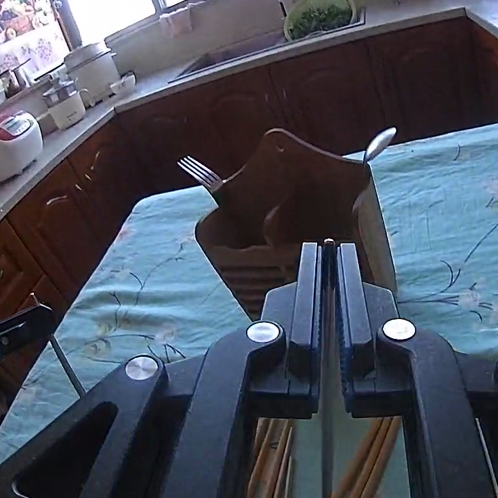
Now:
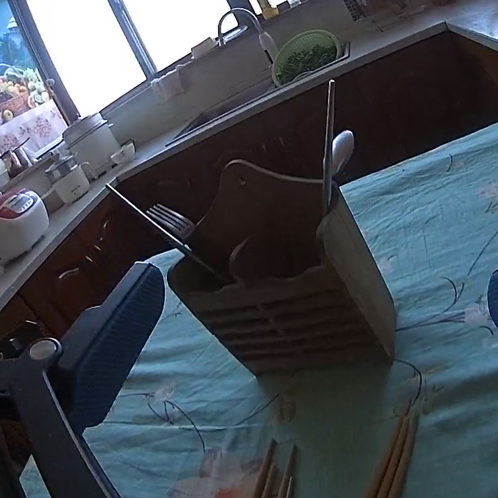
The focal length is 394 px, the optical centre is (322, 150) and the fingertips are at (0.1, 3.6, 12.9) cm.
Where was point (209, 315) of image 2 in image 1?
[230, 270]
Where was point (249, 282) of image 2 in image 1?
[276, 244]
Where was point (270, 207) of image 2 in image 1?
[304, 177]
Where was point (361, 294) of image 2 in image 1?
[377, 267]
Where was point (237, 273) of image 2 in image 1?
[267, 235]
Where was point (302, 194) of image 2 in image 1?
[338, 170]
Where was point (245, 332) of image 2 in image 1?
[261, 288]
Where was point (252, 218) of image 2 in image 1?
[284, 185]
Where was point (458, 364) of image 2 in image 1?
[450, 341]
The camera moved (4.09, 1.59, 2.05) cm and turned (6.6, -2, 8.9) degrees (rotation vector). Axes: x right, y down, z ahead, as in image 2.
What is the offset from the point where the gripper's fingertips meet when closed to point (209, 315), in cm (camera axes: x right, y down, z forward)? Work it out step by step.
In image 1: (230, 270)
Lens distortion: too large to triangulate
Estimated depth ~ 28.2 cm
Right of the camera ~ -8.9 cm
Down from the camera ~ 13.0 cm
From the fingertips = (right, down, depth) - fingertips = (-8.9, 13.0, 28.2) - (0.1, 3.6, 12.9) = (-9.0, 9.4, 15.3) cm
If I closed now, would that point be between the fingertips? no
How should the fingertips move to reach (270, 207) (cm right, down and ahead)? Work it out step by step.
In image 1: (304, 177)
Lens distortion: small
With the camera's turn undone = (304, 177) rotated by (-6.6, 2, -8.9) degrees = (326, 224)
Parallax in x = 326 - 270 = 56 px
Pixels from centre = 326 - 322 = 4 px
Depth = (focal length * move right - pixels from centre * move ahead) / parallax = (394 * 4.09 - 4 * 2.05) / 56 = (1611.46 - 8.2) / 56 = 1603.26 / 56 = 28.6 cm
Right of the camera = (x - centre x) * depth / focal length = (270 - 322) * 28.6 / 394 = -3.8 cm
Down from the camera = (y - centre y) * depth / focal length = (207 - 150) * 28.6 / 394 = 4.1 cm
From the fingertips = (right, down, depth) - fingertips = (-3.8, 4.1, 28.6) - (0.1, 3.6, 12.9) = (-3.9, 0.5, 15.7) cm
If I closed now, would that point be between the fingertips? no
